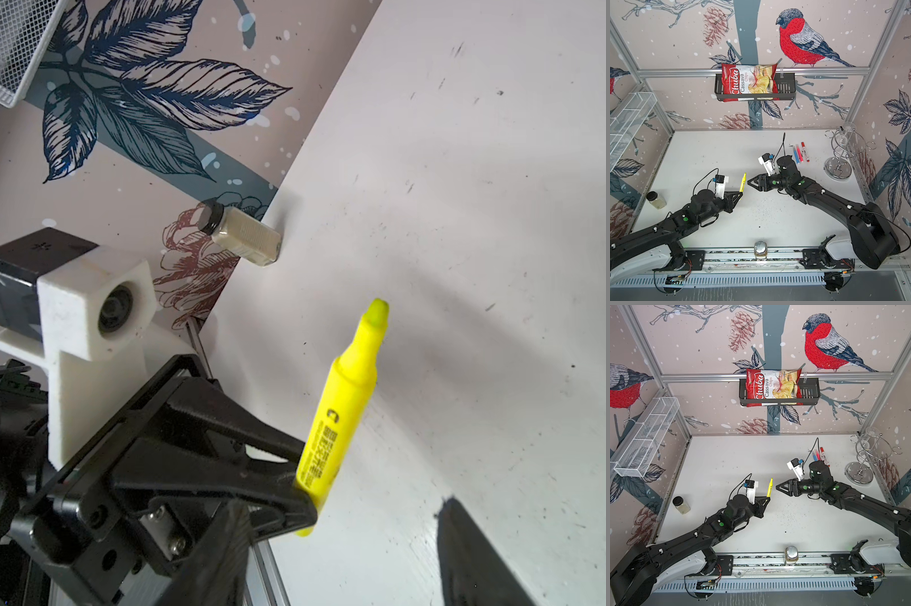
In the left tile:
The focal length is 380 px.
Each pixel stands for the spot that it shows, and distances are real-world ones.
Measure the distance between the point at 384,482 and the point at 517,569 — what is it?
0.105 m

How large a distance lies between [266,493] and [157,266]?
1.910ft

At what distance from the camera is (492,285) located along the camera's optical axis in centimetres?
27.3

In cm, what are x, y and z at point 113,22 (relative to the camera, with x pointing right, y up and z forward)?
(-24.3, 34.1, 52.3)

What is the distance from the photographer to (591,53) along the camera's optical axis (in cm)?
26.6

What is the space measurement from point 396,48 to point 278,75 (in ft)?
0.688

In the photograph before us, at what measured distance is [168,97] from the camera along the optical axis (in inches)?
22.76

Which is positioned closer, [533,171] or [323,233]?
[533,171]

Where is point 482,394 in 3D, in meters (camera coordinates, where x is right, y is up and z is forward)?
(0.124, -0.059, 0.253)

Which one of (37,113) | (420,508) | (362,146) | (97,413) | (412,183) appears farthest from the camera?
(37,113)

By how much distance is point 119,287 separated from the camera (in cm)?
15.2

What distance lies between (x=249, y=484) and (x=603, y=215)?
0.256 m

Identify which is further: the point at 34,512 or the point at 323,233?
the point at 323,233

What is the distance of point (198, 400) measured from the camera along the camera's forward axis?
0.621ft

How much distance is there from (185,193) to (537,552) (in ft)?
2.027

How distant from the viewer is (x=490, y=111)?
0.328m

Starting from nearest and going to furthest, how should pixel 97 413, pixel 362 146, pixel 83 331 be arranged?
pixel 83 331, pixel 97 413, pixel 362 146

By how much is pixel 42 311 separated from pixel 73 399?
0.040 m

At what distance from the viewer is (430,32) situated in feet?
1.438

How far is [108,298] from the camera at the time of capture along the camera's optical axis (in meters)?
0.149

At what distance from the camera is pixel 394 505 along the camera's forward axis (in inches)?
11.00

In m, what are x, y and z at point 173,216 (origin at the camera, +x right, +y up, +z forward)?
(-0.206, 0.132, 0.649)

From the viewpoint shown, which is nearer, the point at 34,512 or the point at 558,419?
the point at 34,512
